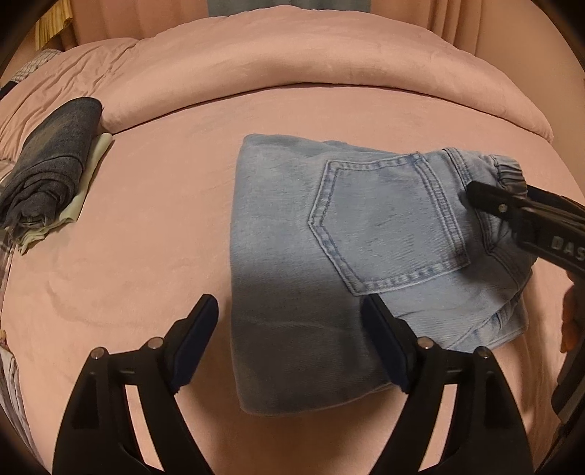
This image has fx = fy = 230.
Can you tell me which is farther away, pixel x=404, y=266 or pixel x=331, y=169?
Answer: pixel x=331, y=169
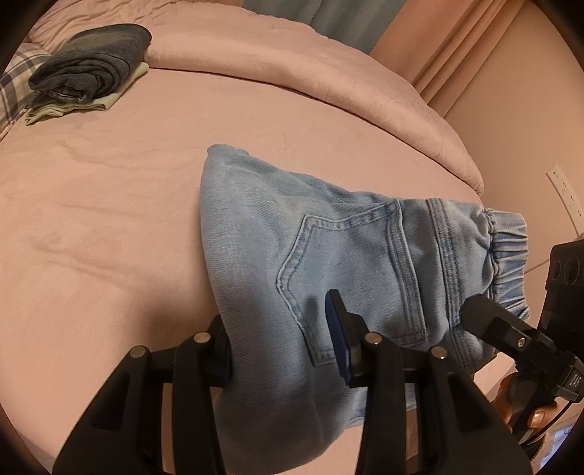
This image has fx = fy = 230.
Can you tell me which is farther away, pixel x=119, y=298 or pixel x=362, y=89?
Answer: pixel x=362, y=89
